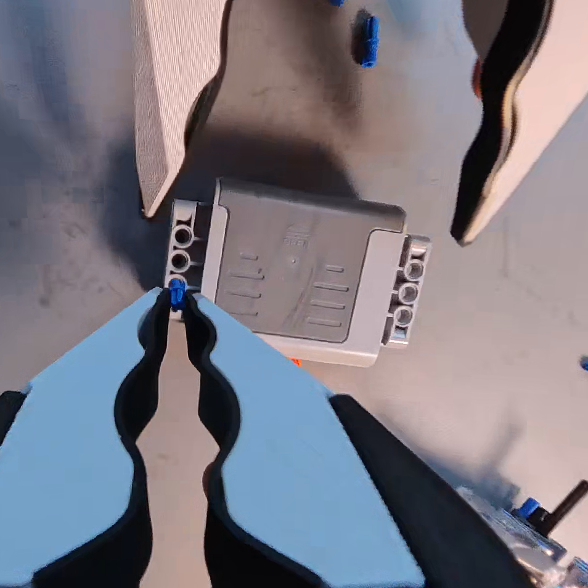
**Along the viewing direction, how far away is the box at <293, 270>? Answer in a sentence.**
It's 169 mm away.

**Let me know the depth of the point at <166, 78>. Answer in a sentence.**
It's about 119 mm away.

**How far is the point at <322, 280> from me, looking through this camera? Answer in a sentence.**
The depth is 172 mm.

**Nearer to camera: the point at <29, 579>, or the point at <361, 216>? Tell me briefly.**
Looks like the point at <29, 579>.

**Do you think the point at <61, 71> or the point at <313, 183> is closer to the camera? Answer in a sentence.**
The nearer one is the point at <61, 71>.

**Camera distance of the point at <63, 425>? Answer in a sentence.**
Its depth is about 79 mm.

